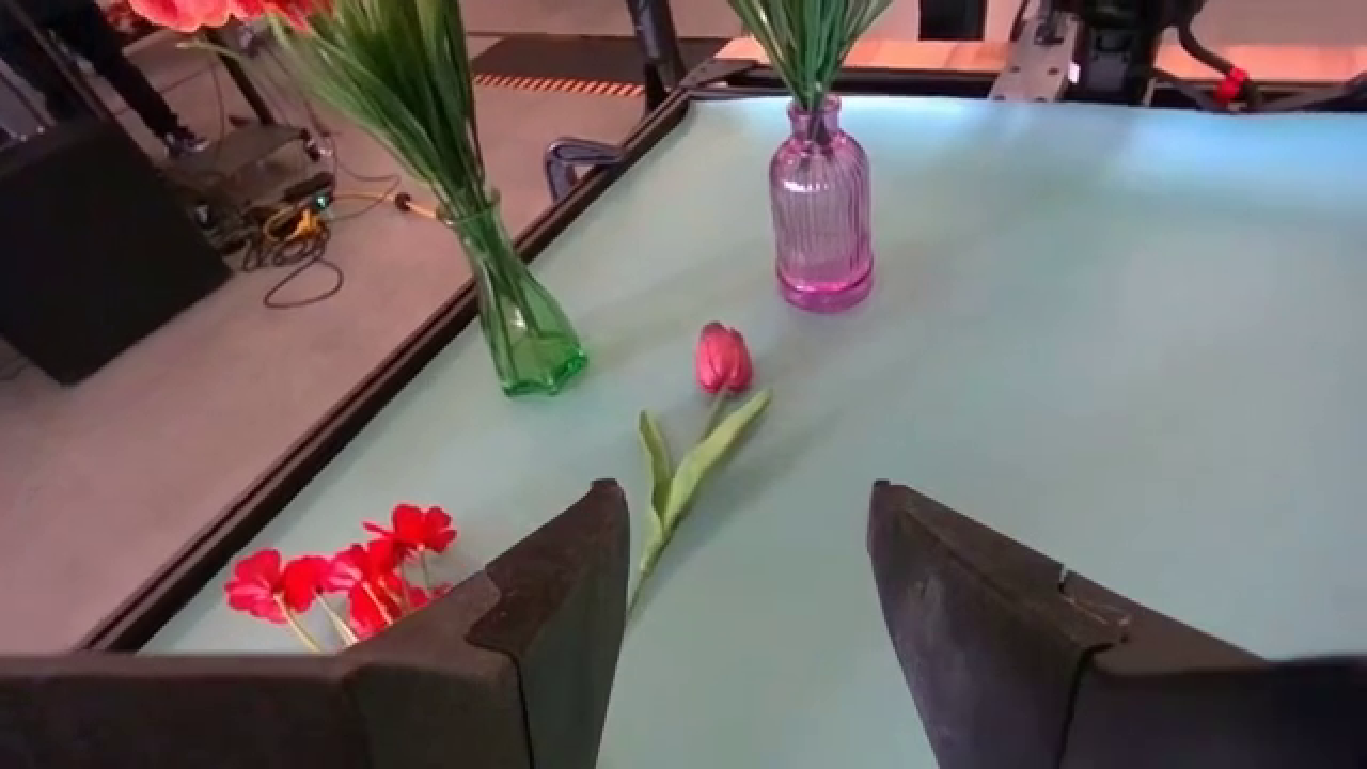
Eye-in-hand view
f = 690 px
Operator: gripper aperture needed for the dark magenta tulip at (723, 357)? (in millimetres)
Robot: 33
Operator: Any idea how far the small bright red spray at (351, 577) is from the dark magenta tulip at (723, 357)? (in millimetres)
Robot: 227
